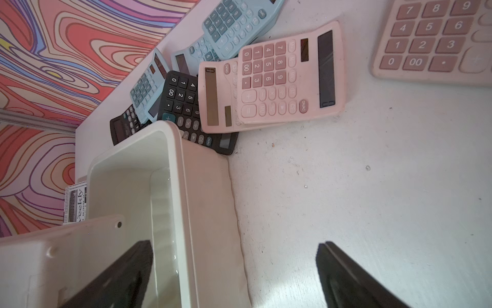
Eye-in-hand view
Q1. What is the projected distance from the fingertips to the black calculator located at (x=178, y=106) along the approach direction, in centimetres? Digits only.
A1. 25.2

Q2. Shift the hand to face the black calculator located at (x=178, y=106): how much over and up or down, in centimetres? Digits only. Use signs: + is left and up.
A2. [+11.0, +2.0]

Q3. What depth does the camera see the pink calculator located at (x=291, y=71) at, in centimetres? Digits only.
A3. 24.8

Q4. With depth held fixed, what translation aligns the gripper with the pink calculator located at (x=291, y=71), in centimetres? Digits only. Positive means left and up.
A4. [-7.5, +7.6]

